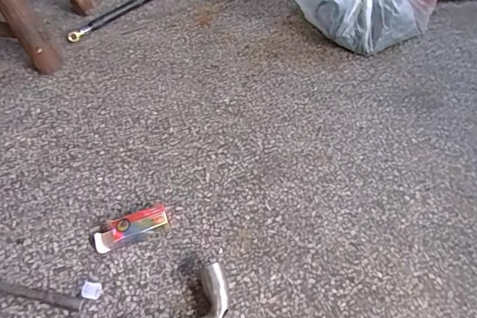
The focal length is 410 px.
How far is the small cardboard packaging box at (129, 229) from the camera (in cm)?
47.8
